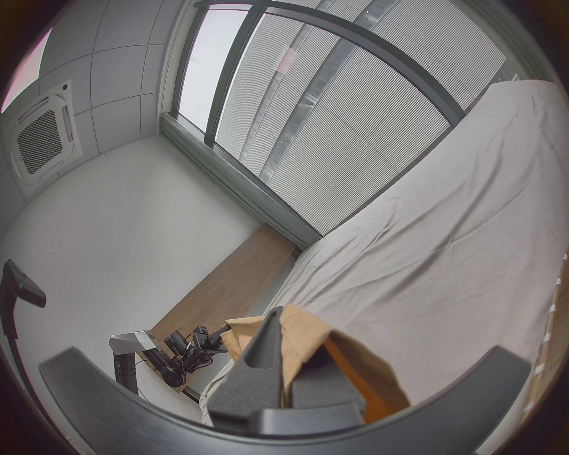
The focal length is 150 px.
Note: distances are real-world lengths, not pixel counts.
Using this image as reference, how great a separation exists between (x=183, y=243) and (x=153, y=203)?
51.1cm

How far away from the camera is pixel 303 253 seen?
145.0cm

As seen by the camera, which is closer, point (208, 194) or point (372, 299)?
point (372, 299)

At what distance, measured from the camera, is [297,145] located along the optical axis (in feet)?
3.651

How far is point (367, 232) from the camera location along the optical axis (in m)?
0.674

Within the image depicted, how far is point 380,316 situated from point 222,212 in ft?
4.858

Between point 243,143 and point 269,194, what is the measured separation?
577 millimetres

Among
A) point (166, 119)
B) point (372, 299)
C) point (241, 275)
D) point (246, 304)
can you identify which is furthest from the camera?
point (166, 119)

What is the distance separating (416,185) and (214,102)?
1786mm

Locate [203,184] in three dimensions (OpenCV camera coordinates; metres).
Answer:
(-0.876, -0.469, 1.510)

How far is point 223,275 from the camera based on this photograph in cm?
108.3

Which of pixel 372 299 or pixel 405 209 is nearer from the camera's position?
pixel 372 299

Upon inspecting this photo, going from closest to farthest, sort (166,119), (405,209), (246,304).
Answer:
(405,209) < (246,304) < (166,119)

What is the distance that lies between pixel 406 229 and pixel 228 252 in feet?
4.059

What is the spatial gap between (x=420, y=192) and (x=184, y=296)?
144.9cm

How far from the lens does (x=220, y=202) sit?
1.506m

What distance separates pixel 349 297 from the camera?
0.440m

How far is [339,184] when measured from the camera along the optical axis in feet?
3.608

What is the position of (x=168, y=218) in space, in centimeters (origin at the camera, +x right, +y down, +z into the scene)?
(-101.7, -8.5, 114.9)

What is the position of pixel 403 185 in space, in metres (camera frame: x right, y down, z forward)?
(0.612, -0.219, 0.651)

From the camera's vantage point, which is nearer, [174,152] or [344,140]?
[344,140]

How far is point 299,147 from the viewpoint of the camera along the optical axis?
1.113 meters

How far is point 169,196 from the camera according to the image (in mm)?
1254
